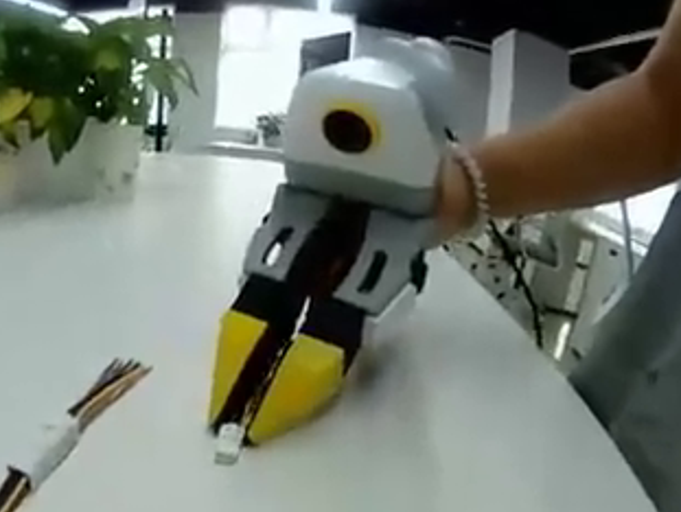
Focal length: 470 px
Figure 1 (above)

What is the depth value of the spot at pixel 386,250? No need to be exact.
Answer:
22 centimeters.
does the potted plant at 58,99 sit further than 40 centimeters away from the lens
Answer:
Yes.
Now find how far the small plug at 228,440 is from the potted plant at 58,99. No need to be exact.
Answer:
54 centimeters.
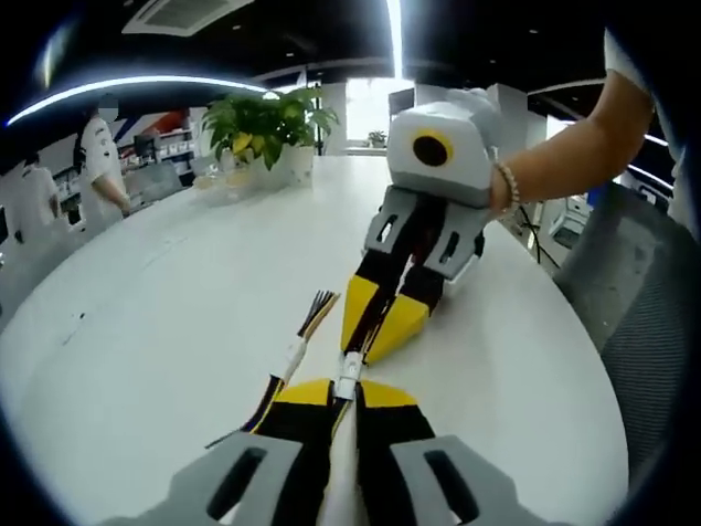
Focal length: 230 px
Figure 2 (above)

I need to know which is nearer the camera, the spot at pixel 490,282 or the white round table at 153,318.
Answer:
The white round table at 153,318.
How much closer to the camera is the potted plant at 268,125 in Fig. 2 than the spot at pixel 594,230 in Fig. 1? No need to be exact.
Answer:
296 centimeters.
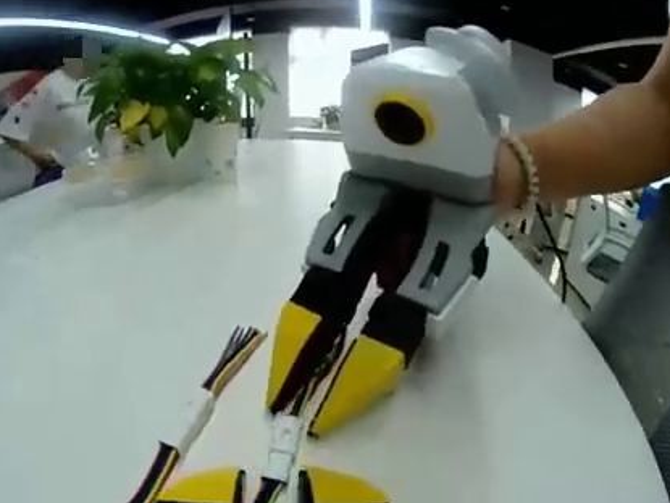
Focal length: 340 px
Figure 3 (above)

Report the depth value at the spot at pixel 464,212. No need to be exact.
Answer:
16 centimeters.
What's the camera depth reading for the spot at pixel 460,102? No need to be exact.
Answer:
13 centimeters.
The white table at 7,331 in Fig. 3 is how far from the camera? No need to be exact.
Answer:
16 centimeters.
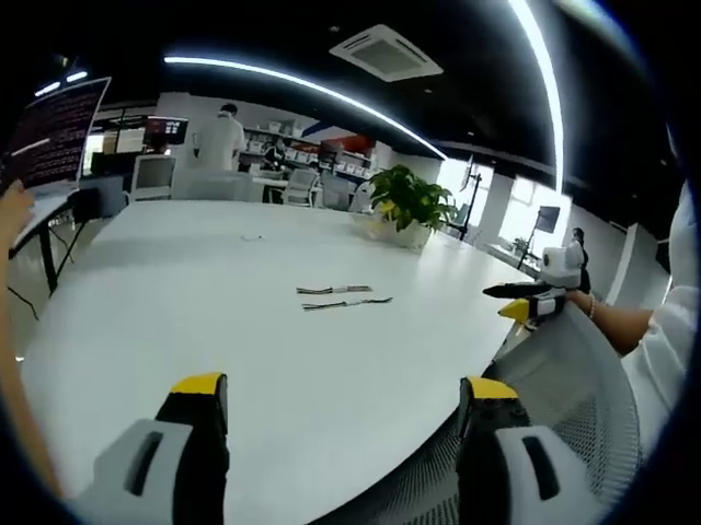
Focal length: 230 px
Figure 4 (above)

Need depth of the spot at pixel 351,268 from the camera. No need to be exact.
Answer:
57 centimeters.
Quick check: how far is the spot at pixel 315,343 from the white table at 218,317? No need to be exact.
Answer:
14 centimeters.
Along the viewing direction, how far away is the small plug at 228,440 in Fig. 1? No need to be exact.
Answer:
16 centimeters.
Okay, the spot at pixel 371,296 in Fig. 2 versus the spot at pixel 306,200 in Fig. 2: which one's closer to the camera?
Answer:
The spot at pixel 371,296 in Fig. 2.
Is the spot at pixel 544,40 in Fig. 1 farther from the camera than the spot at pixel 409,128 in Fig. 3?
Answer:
Yes.
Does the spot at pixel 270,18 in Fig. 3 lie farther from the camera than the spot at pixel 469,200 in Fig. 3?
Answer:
Yes.
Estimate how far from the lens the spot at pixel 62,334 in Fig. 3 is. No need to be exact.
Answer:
17 centimeters.
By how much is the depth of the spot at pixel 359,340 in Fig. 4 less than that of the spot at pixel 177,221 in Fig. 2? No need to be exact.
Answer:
12 centimeters.
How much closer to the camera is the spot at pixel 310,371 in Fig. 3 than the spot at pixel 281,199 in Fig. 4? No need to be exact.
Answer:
273 centimeters.
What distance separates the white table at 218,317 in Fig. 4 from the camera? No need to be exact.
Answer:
27 centimeters.
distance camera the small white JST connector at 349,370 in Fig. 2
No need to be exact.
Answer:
13 centimeters.
